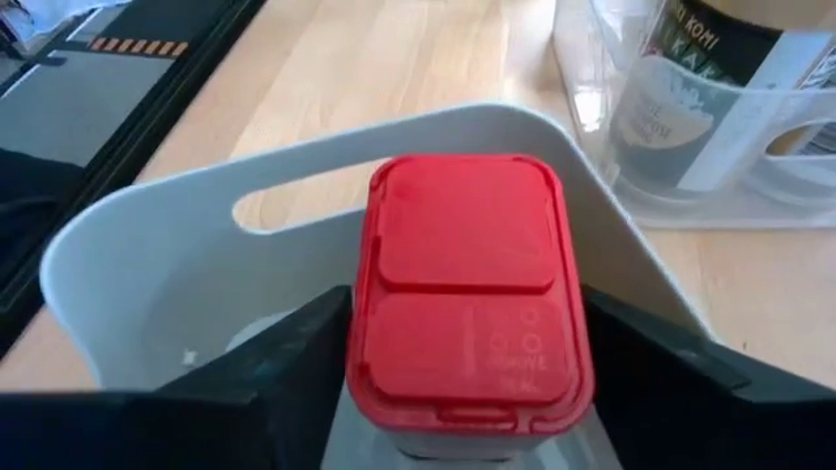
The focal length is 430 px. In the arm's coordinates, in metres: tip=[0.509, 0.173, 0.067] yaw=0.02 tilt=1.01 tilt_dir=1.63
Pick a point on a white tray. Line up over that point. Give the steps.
White tray: pixel (132, 248)
Where the gripper would land: (459, 307)
Offset right in the image: about -0.090 m
Offset up in the image: about 0.017 m
Image right, in the arm's axes = (cos(yaw), sin(yaw)) = (cos(0.02), sin(0.02)) = (1.000, 0.020)
Image up, in the arm's axes = (-sin(yaw), cos(yaw)) = (-0.020, 1.000)
Move = offset right * image right + offset up * image up = -0.090 * (1.000, 0.020) + 0.017 * (-0.020, 1.000) = (-0.090, 0.015) m
Target = tip + move = (0.509, 0.173) + (-0.090, 0.015) = (0.419, 0.188) m
Length of the move = sqrt((-0.090)^2 + 0.015^2) = 0.091 m
Lined up to begin with (within 0.02 m)? 0.091 >= 0.02, so no
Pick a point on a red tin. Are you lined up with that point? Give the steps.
Red tin: pixel (466, 307)
Where the gripper would land: (459, 307)
Offset right in the image: about 0.001 m
Offset up in the image: about -0.013 m
Image right, in the arm's axes = (cos(yaw), sin(yaw)) = (cos(0.02), sin(0.02)) = (1.000, 0.020)
Image up, in the arm's axes = (-sin(yaw), cos(yaw)) = (-0.020, 1.000)
Move = offset right * image right + offset up * image up = 0.001 * (1.000, 0.020) + (-0.013) * (-0.020, 1.000) = (0.001, -0.013) m
Target = tip + move = (0.509, 0.173) + (0.001, -0.013) = (0.510, 0.160) m
Length of the move = sqrt(0.001^2 + (-0.013)^2) = 0.013 m
Lined up (within 0.02 m)? 0.013 < 0.02, so yes
